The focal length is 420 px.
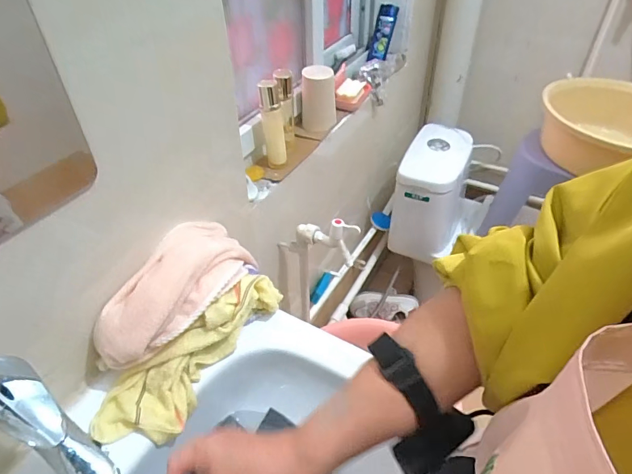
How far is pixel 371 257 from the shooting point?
1.48 m

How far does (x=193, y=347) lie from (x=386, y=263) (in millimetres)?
1140

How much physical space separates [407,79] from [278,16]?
652mm

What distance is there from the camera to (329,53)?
120.8 centimetres

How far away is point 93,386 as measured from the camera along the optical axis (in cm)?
52.9

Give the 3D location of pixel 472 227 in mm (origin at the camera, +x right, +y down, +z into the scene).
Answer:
(538, -34, 1429)

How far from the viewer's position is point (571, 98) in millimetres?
1119

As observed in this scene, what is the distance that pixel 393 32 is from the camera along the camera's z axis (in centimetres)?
124.8

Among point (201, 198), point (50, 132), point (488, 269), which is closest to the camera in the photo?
point (488, 269)

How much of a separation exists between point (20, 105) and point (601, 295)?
0.83 m

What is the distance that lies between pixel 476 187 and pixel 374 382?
1.67 metres

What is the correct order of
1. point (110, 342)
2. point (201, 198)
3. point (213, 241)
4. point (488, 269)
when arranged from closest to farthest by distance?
point (488, 269) < point (110, 342) < point (213, 241) < point (201, 198)

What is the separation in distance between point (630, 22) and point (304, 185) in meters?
1.14

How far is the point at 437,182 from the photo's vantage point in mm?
1223

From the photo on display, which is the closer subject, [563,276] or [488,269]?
[563,276]

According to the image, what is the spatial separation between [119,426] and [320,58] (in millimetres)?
1052

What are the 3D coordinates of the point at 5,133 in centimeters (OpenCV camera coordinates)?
(-53.8, -17.9, 72.1)

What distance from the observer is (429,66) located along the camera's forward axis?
149.9cm

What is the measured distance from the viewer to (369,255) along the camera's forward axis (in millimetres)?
1432

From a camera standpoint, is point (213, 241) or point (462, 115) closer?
point (213, 241)

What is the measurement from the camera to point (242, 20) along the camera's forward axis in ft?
2.36

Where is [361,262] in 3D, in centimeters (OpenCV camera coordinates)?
(15.9, 8.8, 145.1)

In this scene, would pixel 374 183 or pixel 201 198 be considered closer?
pixel 201 198
